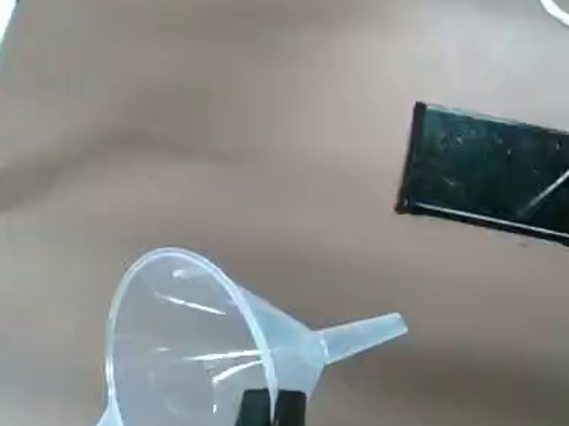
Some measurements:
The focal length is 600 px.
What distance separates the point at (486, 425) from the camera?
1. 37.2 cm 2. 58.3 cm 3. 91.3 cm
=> 2
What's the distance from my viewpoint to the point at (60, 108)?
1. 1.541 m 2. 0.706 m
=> 2
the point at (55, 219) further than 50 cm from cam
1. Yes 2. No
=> 1
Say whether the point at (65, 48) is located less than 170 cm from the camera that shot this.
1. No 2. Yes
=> 2
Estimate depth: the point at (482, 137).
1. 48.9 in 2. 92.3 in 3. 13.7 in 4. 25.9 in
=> 4
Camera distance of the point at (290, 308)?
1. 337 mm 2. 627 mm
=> 2
